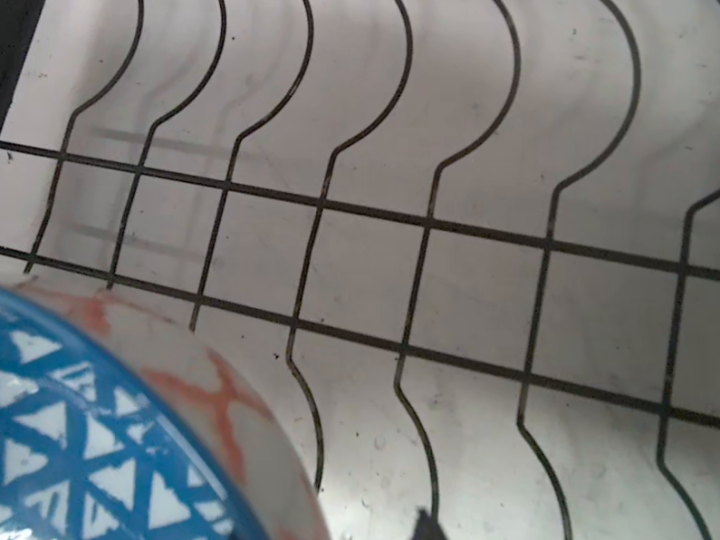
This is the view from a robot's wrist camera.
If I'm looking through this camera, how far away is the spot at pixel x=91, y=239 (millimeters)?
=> 234mm or so.
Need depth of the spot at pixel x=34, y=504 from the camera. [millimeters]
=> About 125mm from the camera.
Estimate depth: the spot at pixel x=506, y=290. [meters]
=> Around 0.193m.
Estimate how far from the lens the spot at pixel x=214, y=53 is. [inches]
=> The camera is 9.0in from the spot at pixel x=214, y=53.
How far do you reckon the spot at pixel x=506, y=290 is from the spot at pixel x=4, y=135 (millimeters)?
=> Around 219mm.
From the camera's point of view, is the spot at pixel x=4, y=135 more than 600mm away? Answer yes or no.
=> No
